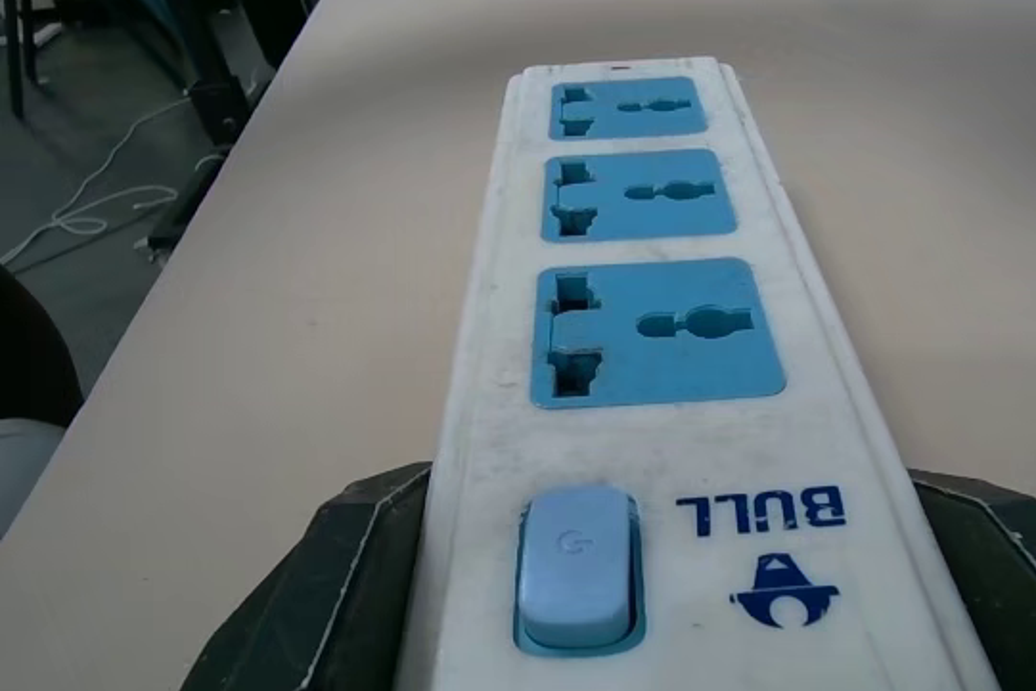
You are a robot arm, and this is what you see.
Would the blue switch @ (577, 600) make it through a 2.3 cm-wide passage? Yes
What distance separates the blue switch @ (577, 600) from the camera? Roughly 68 mm
